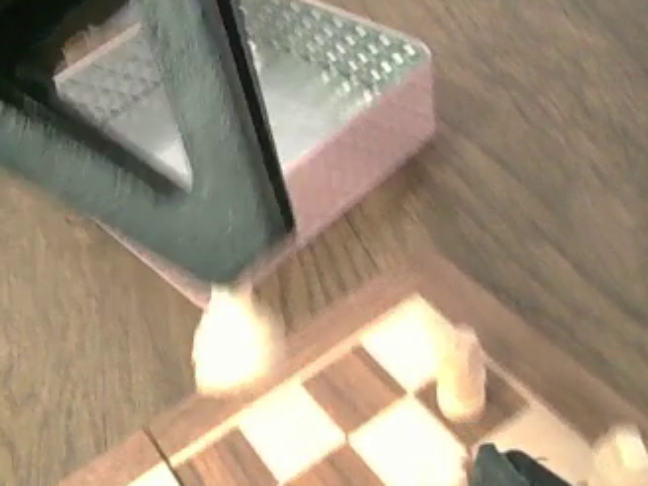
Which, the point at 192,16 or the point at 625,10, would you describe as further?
the point at 625,10

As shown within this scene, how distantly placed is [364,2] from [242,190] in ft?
1.48

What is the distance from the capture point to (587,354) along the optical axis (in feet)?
1.08

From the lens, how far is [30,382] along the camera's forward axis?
35.1 centimetres

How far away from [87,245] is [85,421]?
0.364 feet

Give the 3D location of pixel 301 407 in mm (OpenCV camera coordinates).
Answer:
(-9, 63, 298)

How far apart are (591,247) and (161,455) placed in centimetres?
21.2

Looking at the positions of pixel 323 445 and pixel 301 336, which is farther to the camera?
pixel 301 336

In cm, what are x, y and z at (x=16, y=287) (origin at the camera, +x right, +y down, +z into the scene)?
(-16.4, 2.4, 39.5)

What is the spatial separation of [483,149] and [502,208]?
45 millimetres

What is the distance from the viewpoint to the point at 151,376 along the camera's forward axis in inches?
13.62

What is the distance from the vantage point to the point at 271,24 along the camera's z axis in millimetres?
491

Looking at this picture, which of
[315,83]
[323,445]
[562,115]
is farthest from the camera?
[315,83]

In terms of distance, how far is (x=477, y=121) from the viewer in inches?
17.09

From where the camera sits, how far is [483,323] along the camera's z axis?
315 millimetres

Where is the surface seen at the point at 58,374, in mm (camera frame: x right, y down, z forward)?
(-125, 62, 353)

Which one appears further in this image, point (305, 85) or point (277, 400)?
point (305, 85)

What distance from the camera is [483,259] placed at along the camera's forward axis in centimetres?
36.9

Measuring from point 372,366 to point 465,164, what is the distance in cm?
14.8

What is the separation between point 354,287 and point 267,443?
0.330 feet

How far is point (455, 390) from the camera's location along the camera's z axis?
0.28 meters

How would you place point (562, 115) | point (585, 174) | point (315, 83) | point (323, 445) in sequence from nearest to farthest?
point (323, 445), point (585, 174), point (562, 115), point (315, 83)

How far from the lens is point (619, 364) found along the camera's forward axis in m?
0.32
